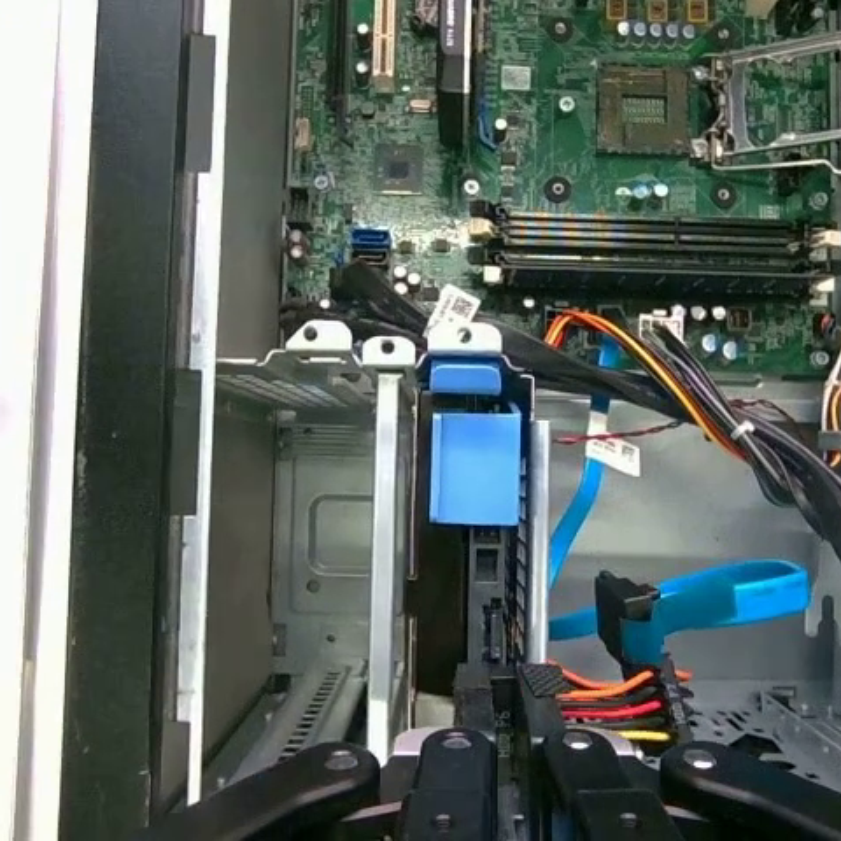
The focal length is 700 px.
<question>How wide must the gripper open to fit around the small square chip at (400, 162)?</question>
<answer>Something like 0.021 meters.</answer>
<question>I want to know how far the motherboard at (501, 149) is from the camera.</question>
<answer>Roughly 0.310 meters.</answer>
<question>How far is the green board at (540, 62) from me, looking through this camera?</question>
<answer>The green board at (540, 62) sits about 0.313 meters away.</answer>
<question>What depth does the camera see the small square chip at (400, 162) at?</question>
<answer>The depth is 0.308 meters.</answer>
